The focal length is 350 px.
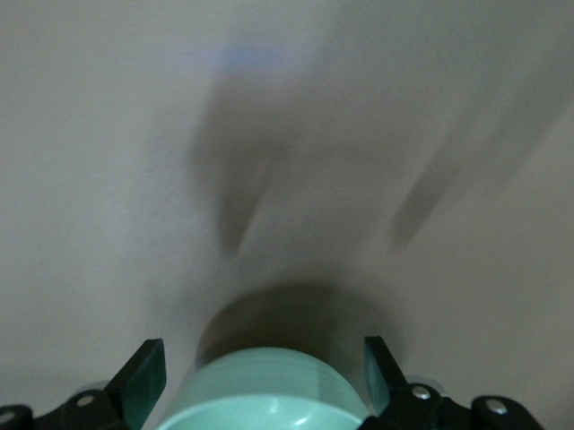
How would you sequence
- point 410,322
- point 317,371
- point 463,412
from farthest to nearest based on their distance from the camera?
1. point 410,322
2. point 317,371
3. point 463,412

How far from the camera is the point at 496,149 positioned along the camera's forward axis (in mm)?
168

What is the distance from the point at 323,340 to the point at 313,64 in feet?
0.533

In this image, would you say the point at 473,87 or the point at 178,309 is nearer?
the point at 473,87

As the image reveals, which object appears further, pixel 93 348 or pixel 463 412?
pixel 93 348

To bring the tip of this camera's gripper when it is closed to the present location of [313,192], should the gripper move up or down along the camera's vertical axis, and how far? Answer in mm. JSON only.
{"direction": "up", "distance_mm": 72}

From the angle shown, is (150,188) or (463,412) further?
(150,188)

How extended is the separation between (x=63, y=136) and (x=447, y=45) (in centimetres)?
17.7

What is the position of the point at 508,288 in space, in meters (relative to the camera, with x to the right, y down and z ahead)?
(0.132, 0.043, 0.207)

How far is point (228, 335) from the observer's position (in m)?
0.216

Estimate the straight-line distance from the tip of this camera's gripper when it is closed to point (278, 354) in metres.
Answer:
0.021

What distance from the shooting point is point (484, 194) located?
17.9 centimetres

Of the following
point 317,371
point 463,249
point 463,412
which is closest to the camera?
point 463,412

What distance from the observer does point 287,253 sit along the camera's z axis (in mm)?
192

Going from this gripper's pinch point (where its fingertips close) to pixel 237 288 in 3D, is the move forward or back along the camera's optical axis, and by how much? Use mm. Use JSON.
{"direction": "forward", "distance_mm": 37}

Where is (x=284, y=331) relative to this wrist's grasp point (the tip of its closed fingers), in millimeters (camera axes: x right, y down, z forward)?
(8, 12, 52)

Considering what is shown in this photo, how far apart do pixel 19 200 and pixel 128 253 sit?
58 millimetres

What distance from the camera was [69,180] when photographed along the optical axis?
6.69 inches

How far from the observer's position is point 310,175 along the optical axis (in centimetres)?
17.2

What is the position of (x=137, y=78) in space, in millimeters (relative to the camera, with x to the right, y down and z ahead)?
(-66, -60, 150)

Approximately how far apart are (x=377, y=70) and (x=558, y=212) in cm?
12.8

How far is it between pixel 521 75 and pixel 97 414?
0.205m

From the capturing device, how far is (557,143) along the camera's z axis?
168 mm

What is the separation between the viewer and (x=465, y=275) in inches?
7.96

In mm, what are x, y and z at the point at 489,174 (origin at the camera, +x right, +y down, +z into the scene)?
(101, -21, 174)

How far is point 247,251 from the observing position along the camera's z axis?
190mm

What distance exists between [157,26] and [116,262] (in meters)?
0.122
